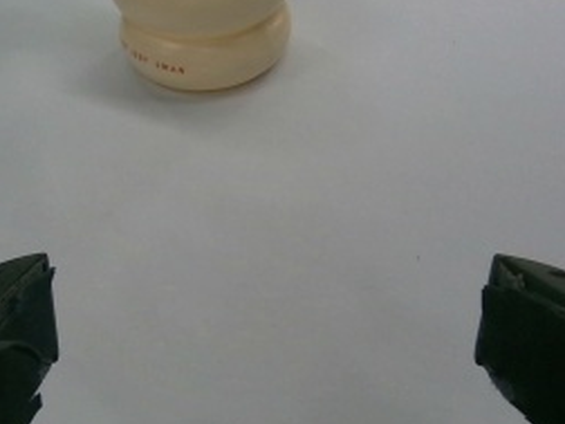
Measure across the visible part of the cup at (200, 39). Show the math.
Actual span ≈ 9.4 cm
Edge pixels: (122, 39), (288, 39)
Span in the image = 288 - 122 = 166 px
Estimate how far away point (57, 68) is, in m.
0.307
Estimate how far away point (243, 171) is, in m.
0.243
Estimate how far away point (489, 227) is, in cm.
21.4
